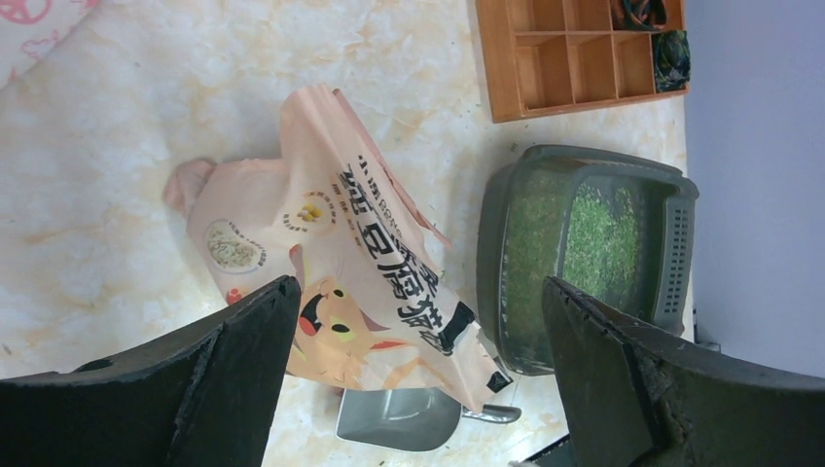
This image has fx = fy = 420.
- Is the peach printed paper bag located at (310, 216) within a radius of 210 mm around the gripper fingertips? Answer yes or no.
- Yes.
